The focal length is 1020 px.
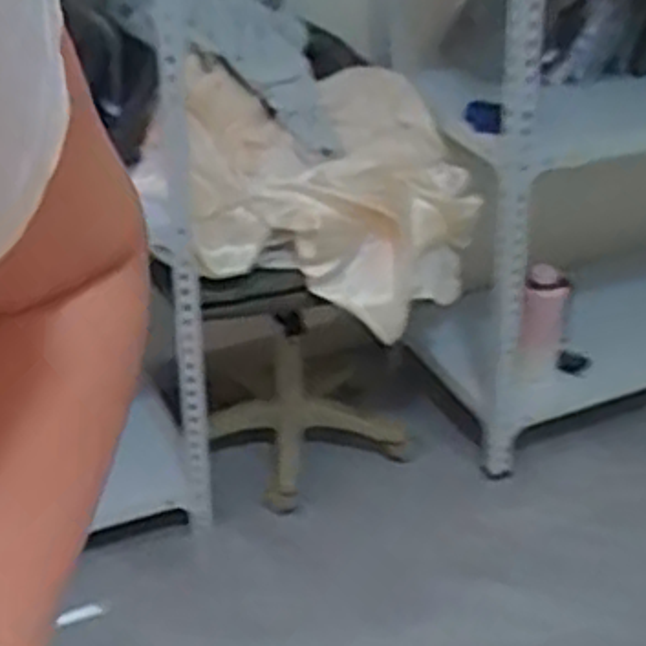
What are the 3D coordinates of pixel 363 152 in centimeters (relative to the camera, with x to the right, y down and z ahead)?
(6.2, -25.7, 156.8)

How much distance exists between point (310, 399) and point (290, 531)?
0.811 ft

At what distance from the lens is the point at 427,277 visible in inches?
61.73

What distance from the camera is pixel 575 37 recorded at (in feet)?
5.600

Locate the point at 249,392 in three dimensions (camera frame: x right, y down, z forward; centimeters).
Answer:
(-13.5, 12.9, 189.8)

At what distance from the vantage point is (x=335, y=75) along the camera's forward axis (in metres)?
1.671

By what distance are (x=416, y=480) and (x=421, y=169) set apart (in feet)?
2.018

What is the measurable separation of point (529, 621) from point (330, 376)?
22.43 inches

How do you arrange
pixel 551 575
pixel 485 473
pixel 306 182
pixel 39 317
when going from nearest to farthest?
pixel 39 317
pixel 306 182
pixel 551 575
pixel 485 473

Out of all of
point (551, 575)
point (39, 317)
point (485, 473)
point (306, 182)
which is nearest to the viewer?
point (39, 317)

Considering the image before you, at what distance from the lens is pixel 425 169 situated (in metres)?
1.586

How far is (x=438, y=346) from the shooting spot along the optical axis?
6.013 feet

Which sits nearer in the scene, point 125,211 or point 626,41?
point 125,211

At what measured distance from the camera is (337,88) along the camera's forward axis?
65.32 inches

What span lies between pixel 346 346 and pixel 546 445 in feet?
1.437

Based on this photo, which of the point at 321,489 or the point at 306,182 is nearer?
the point at 306,182

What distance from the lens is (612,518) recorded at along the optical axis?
1819 mm

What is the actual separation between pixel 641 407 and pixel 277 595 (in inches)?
34.60

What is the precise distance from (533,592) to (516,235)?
0.581 m

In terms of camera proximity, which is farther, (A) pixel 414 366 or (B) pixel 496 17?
(A) pixel 414 366

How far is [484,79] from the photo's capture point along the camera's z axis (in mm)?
1640

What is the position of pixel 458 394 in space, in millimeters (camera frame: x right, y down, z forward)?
(245, 129, 1839)

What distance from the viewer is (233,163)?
61.26 inches
